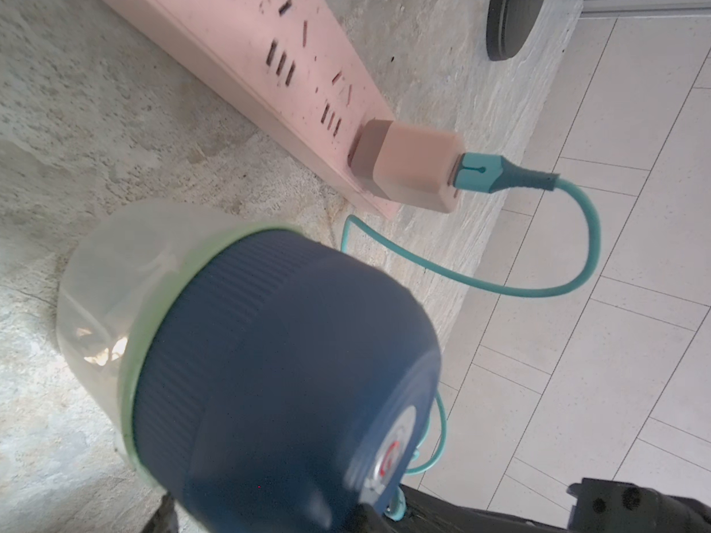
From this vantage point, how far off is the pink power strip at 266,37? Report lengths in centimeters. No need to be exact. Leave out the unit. 13
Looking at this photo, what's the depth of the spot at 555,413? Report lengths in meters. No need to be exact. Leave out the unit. 0.76
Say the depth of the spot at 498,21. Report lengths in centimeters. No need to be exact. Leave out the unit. 38
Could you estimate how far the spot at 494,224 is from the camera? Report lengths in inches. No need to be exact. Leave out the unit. 31
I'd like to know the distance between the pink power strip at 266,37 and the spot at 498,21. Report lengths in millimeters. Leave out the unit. 312
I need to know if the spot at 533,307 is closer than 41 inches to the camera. Yes.
